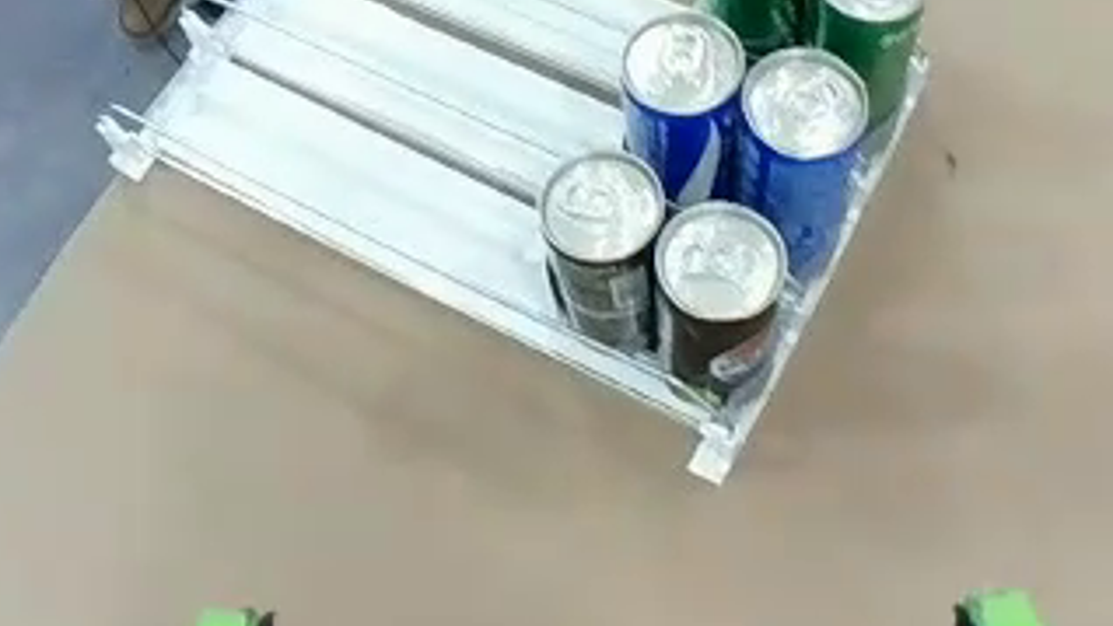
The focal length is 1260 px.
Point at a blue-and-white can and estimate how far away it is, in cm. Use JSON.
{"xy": [680, 57], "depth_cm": 52.1}
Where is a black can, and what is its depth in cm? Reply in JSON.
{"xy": [722, 260], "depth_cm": 49.8}
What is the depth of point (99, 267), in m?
0.65
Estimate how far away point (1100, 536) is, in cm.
56.3
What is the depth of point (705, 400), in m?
0.57
